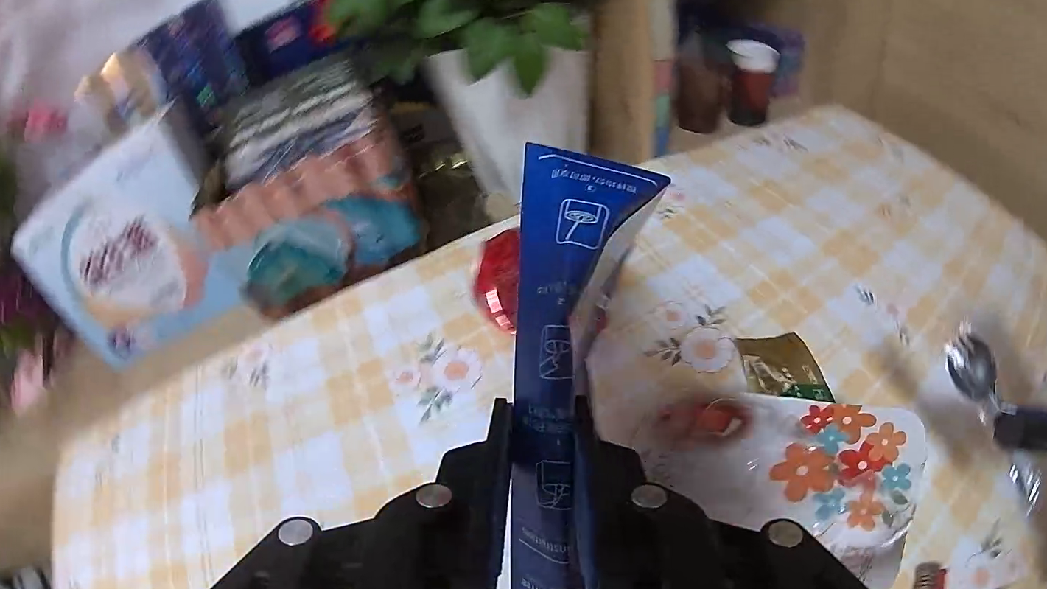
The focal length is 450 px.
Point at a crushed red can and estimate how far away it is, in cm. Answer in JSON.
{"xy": [497, 276], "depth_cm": 30.9}
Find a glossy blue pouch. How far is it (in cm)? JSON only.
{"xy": [583, 206], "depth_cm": 11.4}
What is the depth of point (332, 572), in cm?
6.1
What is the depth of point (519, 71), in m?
0.289
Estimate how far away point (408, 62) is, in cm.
33.1
